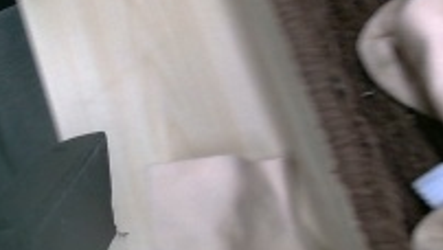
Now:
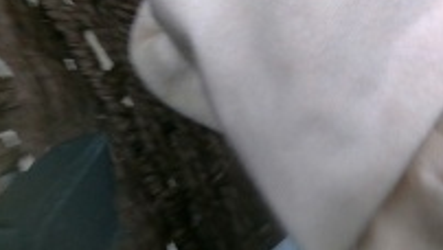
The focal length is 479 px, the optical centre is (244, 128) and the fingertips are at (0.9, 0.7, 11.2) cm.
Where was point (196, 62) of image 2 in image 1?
[417, 56]
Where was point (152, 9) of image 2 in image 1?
[387, 23]
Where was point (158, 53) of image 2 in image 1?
[379, 49]
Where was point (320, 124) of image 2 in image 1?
out of view
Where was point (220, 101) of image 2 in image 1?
[435, 75]
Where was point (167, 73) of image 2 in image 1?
[383, 61]
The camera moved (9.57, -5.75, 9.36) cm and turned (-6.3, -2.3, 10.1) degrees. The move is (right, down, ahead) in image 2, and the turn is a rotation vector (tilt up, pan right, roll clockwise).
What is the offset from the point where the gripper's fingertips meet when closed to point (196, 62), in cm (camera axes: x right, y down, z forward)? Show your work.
In image 1: (417, 56)
Lens distortion: small
With the camera's turn undone = (417, 56) rotated by (6.3, 2.3, -10.1) degrees = (423, -33)
Disparity in x = 423 - 196 = 227 px
Pixels from centre = 423 - 244 = 179 px
Depth = (focal length · move right - pixels from centre · move ahead) / disparity = (479 · 9.57 - 179 · 9.36) / 227 = (4584.03 - 1675.44) / 227 = 2908.59 / 227 = 12.8 cm
Right of the camera = (x - centre x) · depth / focal length = (196 - 244) · 12.8 / 479 = -1.3 cm
Down from the camera = (y - centre y) · depth / focal length = (62 - 128) · 12.8 / 479 = -1.8 cm
From the fingertips = (right, down, depth) - fingertips = (-1.3, -1.8, 12.8) - (0.9, 0.7, 11.2) = (-2.2, -2.5, 1.6) cm
Between the fingers? no
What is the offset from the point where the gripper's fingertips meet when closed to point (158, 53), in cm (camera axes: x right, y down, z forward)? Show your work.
In image 1: (379, 49)
Lens distortion: small
With the camera's turn undone = (379, 49) rotated by (6.3, 2.3, -10.1) degrees = (383, -33)
Disparity in x = 383 - 158 = 225 px
Pixels from centre = 383 - 244 = 139 px
Depth = (focal length · move right - pixels from centre · move ahead) / disparity = (479 · 9.57 - 139 · 9.36) / 225 = (4584.03 - 1301.04) / 225 = 3282.99 / 225 = 14.6 cm
Right of the camera = (x - centre x) · depth / focal length = (158 - 244) · 14.6 / 479 = -2.6 cm
Down from the camera = (y - centre y) · depth / focal length = (53 - 128) · 14.6 / 479 = -2.3 cm
From the fingertips = (right, down, depth) - fingertips = (-2.6, -2.3, 14.6) - (0.9, 0.7, 11.2) = (-3.5, -3.0, 3.4) cm
Between the fingers? no
